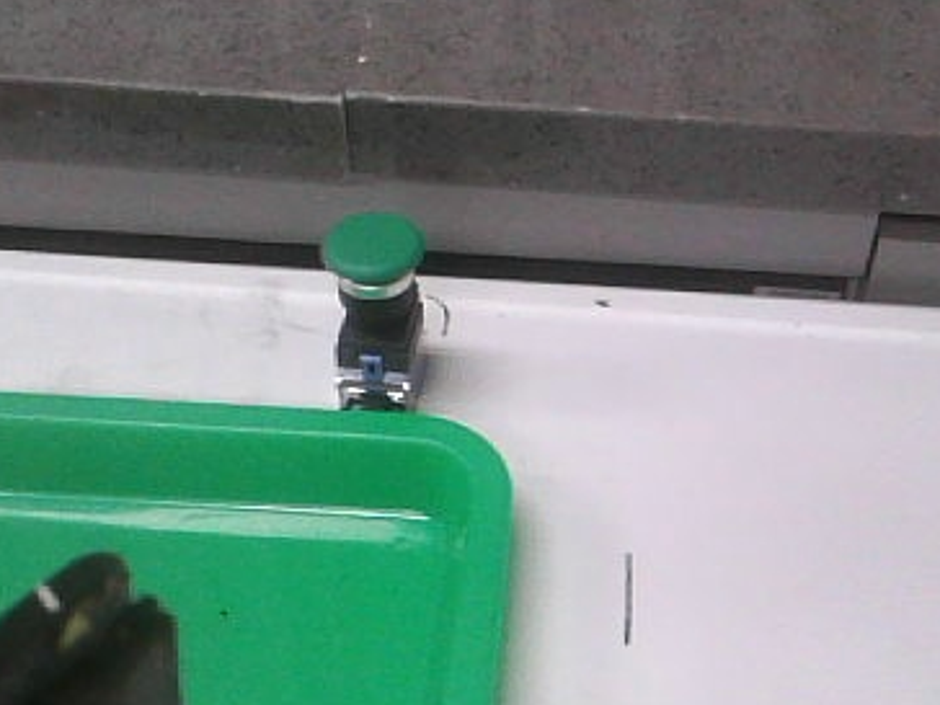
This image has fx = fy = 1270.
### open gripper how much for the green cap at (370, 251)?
I'd put it at 0.037 metres.

